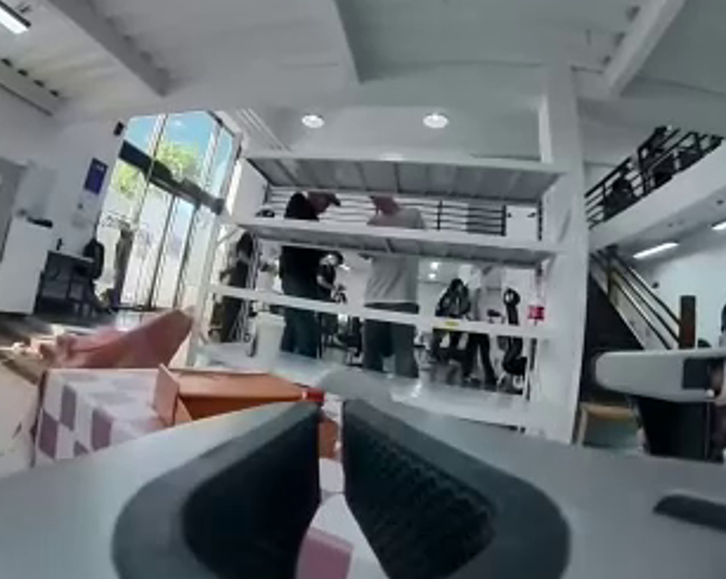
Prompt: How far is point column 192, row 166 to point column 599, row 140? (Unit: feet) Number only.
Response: 24.4

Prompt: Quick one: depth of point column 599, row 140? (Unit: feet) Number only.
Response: 16.4

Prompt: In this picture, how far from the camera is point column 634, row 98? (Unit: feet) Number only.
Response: 6.9

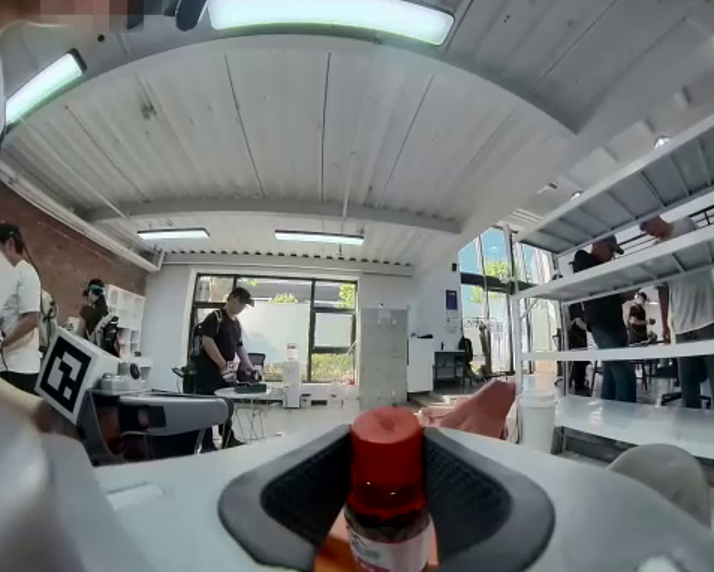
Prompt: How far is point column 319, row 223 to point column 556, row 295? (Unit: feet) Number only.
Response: 10.3

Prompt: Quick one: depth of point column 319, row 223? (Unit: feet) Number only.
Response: 11.4

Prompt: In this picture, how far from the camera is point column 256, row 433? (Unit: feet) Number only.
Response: 7.8

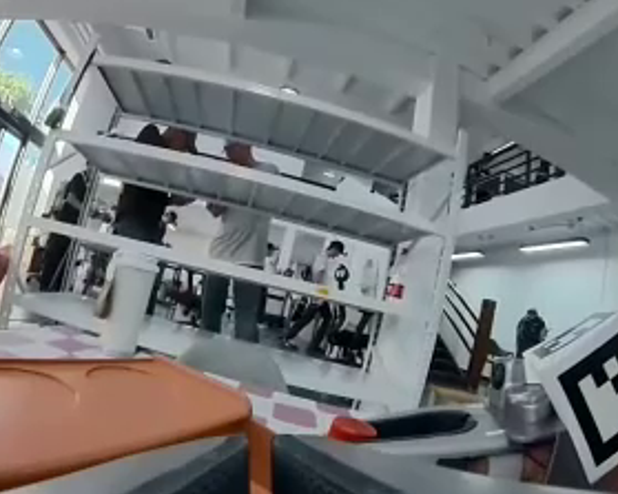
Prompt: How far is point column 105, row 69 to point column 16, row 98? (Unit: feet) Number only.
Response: 17.0

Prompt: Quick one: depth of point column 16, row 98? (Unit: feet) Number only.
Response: 14.1

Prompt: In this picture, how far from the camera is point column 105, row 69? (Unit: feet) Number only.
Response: 4.7

